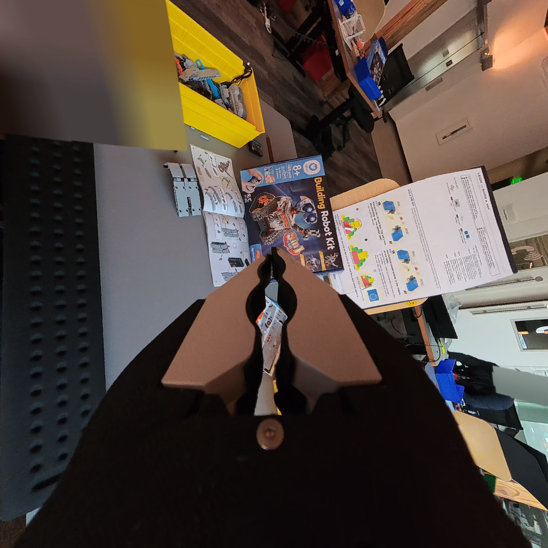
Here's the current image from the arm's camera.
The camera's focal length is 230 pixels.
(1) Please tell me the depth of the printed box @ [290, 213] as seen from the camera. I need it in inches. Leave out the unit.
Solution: 23.1
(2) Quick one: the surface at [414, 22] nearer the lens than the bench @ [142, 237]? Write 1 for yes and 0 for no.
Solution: 0
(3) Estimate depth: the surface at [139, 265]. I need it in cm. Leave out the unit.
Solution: 42.6
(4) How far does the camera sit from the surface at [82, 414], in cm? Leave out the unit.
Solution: 31.3
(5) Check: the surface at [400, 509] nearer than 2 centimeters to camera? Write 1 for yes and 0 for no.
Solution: 0
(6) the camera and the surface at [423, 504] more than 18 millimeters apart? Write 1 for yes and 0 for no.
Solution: 1
